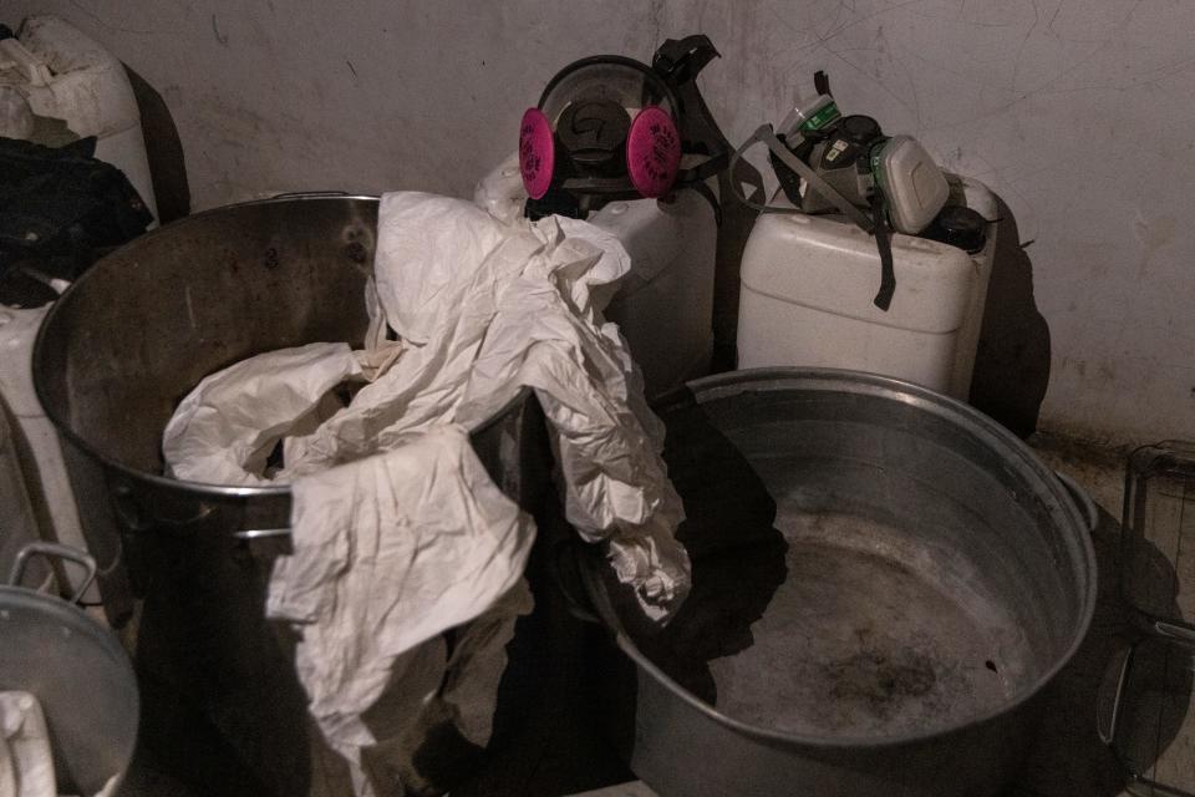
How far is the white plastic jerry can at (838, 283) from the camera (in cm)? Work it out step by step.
Edges: (739, 286), (989, 286)
Physical size ≈ 33.1 cm
Size in pixels = 989 − 739 = 250 px
Focal length ≈ 1120 px
Distance = focal length × physical size ÷ size in pixels = 1120 × 33.1 ÷ 250 = 148.3 cm
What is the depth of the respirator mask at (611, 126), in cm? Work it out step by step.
Edges: (522, 181), (727, 141)
Physical size ≈ 27.8 cm
Size in pixels = √((727 − 522)² + (181 − 141)²) = 209 px
Distance = focal length × physical size ÷ size in pixels = 1120 × 27.8 ÷ 209 = 149.0 cm
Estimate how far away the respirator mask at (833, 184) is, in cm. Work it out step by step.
Edges: (730, 158), (895, 285)
Physical size ≈ 27.3 cm
Size in pixels = √((895 − 730)² + (285 − 158)²) = 208 px
Distance = focal length × physical size ÷ size in pixels = 1120 × 27.3 ÷ 208 = 147.0 cm
